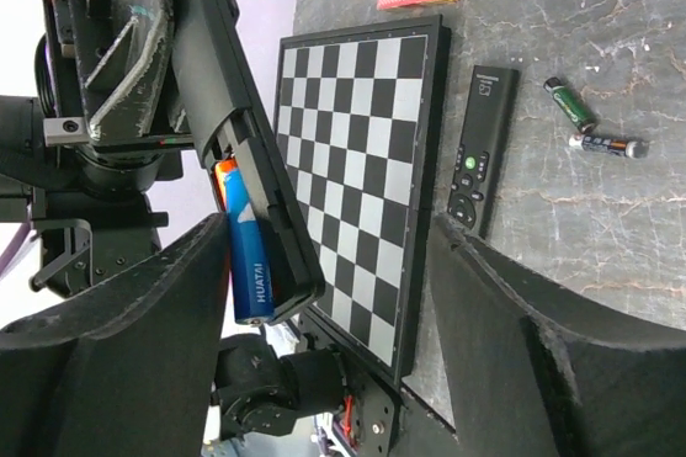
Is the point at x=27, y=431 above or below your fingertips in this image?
below
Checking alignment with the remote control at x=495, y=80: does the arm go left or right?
right
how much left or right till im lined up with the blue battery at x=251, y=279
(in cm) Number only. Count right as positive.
-2.0
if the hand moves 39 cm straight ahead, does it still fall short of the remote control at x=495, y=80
nope
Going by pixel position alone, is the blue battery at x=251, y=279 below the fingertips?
yep
